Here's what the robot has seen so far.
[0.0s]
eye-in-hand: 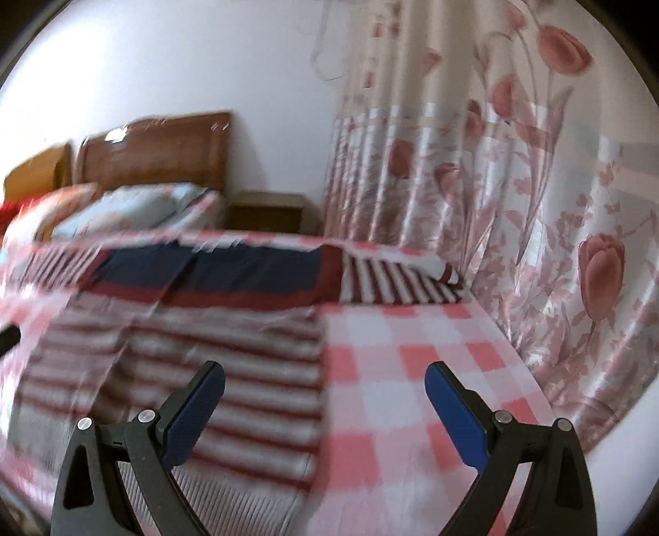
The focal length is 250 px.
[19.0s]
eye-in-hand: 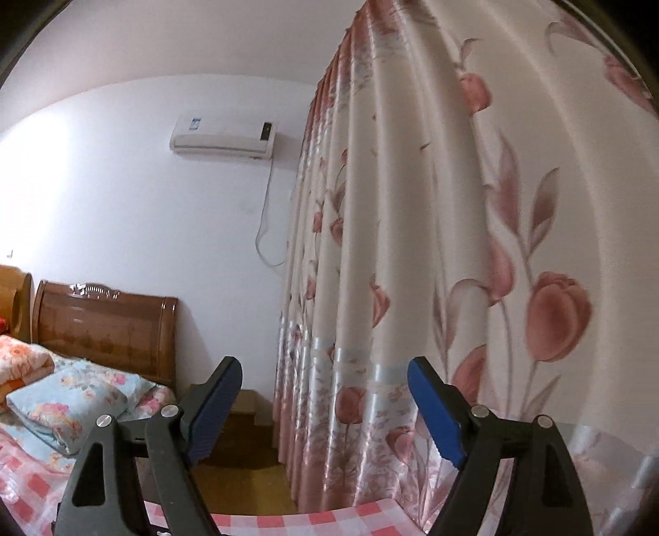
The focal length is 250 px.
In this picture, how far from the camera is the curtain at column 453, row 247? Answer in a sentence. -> The camera is separated from the curtain at column 453, row 247 by 13.2 inches.
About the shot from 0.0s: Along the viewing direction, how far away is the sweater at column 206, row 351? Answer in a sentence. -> The distance from the camera to the sweater at column 206, row 351 is 9.9 inches.
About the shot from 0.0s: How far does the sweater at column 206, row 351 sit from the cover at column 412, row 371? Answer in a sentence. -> The sweater at column 206, row 351 lies at a distance from the cover at column 412, row 371 of about 9.2 inches.
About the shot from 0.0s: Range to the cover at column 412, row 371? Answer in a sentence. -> The photo places the cover at column 412, row 371 at a depth of 10.6 inches.
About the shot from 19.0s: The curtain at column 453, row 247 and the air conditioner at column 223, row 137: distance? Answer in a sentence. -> The distance of the curtain at column 453, row 247 from the air conditioner at column 223, row 137 is about 74.0 inches.
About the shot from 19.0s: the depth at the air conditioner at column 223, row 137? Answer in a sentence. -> The distance between the camera and the air conditioner at column 223, row 137 comes out to 61.3 inches.
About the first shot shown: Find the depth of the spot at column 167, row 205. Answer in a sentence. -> The camera sees the spot at column 167, row 205 at a depth of 42.6 inches.
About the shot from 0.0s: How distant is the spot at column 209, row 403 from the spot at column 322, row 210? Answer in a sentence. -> From the spot at column 322, row 210 to the spot at column 209, row 403 it is 67.0 inches.
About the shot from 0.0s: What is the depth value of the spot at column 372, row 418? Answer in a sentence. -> Looking through the camera, the spot at column 372, row 418 is about 8.5 inches away.
